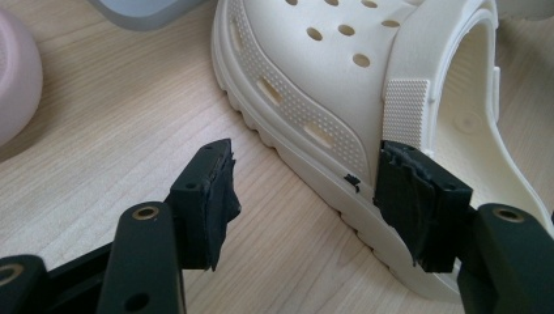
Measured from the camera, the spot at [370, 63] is 133 millimetres away.
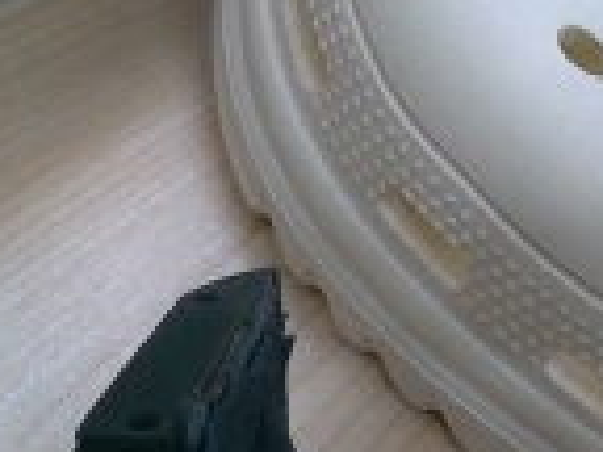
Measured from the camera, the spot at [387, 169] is 145 millimetres away.
